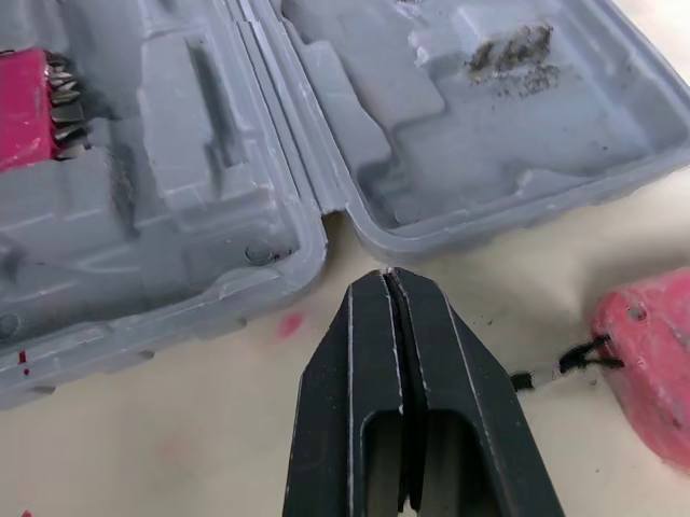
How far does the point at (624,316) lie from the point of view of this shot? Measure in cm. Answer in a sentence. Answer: In this image, the depth of the point at (624,316) is roughly 11.3 cm.
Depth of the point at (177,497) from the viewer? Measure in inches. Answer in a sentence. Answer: In camera coordinates, the point at (177,497) has a depth of 4.3 in.
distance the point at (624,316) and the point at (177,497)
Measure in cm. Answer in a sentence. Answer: The direct distance between the point at (624,316) and the point at (177,497) works out to 12.8 cm.
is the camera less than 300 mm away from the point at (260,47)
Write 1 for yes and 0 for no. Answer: 1
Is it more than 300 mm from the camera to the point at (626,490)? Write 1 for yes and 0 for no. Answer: 0
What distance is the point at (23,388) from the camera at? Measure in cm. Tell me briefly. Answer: The point at (23,388) is at a depth of 10.1 cm.
